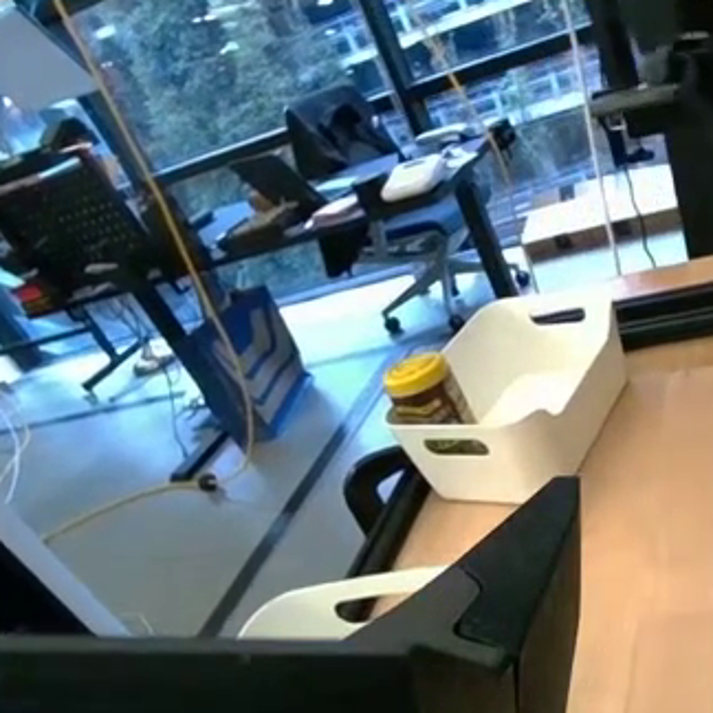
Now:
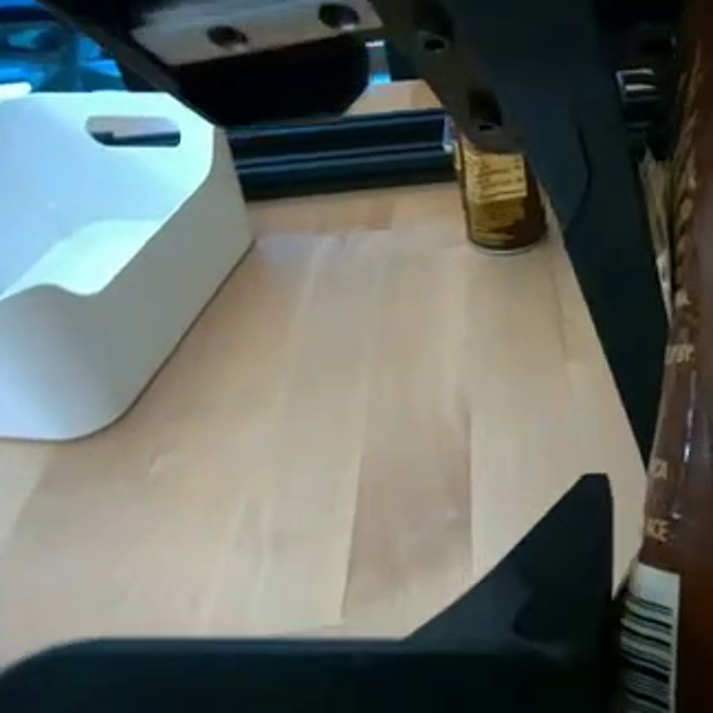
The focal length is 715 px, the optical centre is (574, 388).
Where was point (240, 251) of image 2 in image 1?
[622, 385]
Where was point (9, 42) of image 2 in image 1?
[406, 250]
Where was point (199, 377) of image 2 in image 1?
[608, 466]
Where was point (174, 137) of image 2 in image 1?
[576, 314]
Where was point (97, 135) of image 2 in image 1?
[533, 319]
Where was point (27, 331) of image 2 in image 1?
[531, 437]
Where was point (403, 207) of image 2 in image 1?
out of view
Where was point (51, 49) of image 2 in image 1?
[432, 250]
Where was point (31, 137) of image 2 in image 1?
[501, 324]
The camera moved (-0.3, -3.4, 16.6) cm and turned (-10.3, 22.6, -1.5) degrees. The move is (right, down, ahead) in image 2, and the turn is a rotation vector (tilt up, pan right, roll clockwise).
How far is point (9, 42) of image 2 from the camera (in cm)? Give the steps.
Same point in image 1: (406, 250)
Lens distortion: too large to triangulate
Depth by eye: about 219.5 cm
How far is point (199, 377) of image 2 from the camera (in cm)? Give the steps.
Same point in image 1: (608, 466)
Lens distortion: small
Corrected for the turn = (608, 466) rotated by (10.3, -22.6, 1.5) degrees = (315, 333)
Shift in x = 315 - 199 = 116 px
Pixels from centre = 315 - 574 = -259 px
Depth = (focal length * move right - pixels from centre * move ahead) / shift = (715 * (-0.3) - (-259) * 16.6) / 116 = (-214.5 - (-4299.4)) / 116 = 4084.9 / 116 = 35.2 cm
